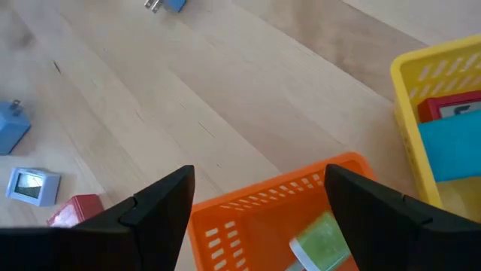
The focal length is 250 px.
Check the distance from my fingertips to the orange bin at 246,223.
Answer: 10.5 centimeters from the fingertips.
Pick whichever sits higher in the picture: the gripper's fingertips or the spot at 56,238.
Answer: The gripper's fingertips are higher in the picture.
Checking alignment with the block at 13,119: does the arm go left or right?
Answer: Should be left.
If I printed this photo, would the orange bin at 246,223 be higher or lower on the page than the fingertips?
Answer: In the photo, the orange bin at 246,223 appears lower than the fingertips.
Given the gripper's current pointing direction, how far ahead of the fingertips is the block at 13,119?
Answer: 19.5 centimeters forward.
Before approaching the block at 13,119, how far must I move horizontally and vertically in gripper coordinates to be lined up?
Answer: The sideways and vertical offset from the gripper's axis to the block at 13,119 is 29.4 centimeters left and 3.3 centimeters down.
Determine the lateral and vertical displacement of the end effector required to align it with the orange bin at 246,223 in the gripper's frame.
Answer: It's 0.5 centimeters left and 8.2 centimeters down in the gripper's frame.
